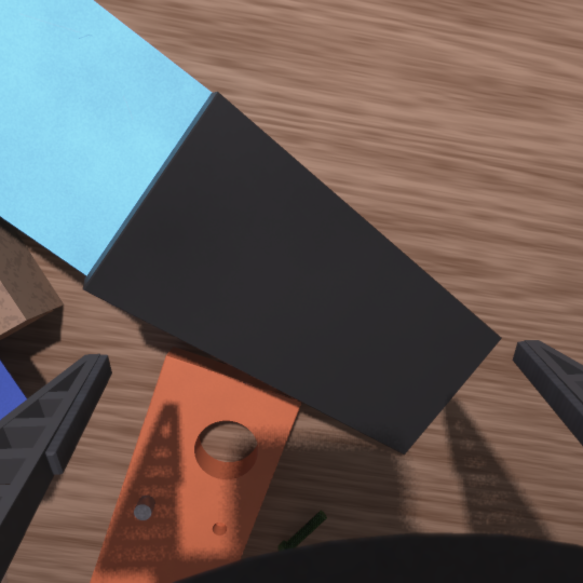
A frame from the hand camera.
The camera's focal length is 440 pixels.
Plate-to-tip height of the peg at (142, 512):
0.7 cm
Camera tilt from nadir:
10°
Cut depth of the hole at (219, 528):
0.6 cm
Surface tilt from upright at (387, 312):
69°
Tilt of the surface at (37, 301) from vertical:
0°
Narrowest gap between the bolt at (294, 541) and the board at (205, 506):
1.8 cm
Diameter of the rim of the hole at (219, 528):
0.7 cm
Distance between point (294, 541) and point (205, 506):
4.9 cm
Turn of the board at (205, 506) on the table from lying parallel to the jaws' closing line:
68°
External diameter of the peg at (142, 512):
0.8 cm
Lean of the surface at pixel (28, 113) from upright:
90°
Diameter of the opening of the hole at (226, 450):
2.9 cm
